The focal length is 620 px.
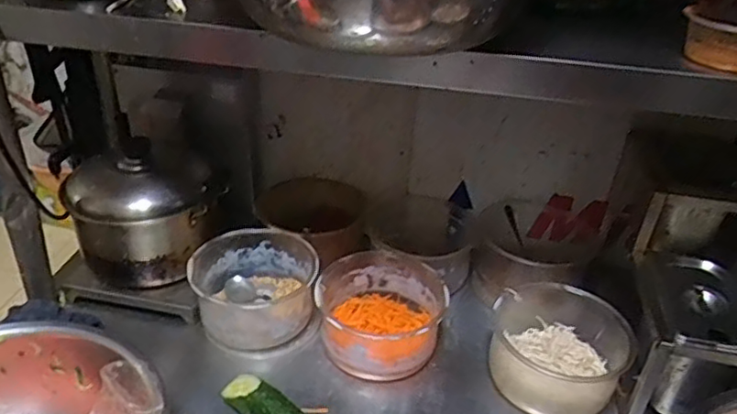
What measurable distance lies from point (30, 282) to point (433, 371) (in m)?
0.592

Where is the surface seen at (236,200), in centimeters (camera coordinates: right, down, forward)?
(-22.6, -1.2, 105.9)

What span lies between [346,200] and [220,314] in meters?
0.319

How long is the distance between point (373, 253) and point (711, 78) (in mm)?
494

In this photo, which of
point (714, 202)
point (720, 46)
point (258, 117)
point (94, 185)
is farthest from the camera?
point (258, 117)

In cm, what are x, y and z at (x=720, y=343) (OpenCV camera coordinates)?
(39.2, 15.3, 69.0)

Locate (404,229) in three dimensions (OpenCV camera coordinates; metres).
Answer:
(0.064, 0.040, 1.095)

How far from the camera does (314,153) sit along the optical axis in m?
1.075

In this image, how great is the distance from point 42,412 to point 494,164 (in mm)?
722

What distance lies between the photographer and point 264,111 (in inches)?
41.17

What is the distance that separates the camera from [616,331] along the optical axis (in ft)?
2.745

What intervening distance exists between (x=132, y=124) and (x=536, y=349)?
721mm

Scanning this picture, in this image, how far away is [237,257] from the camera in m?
0.948

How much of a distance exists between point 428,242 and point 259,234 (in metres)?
0.313

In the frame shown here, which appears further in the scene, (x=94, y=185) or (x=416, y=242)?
(x=416, y=242)

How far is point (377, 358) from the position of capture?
2.651ft

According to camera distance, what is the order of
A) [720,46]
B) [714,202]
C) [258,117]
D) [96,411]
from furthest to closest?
[258,117] → [714,202] → [96,411] → [720,46]

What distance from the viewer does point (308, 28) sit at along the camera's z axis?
591 millimetres

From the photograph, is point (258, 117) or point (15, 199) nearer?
point (15, 199)

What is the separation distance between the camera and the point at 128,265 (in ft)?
2.877

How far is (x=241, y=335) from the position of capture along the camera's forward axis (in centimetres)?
84.5

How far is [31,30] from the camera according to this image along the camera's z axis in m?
0.711

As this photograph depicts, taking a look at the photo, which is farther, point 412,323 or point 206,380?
point 412,323
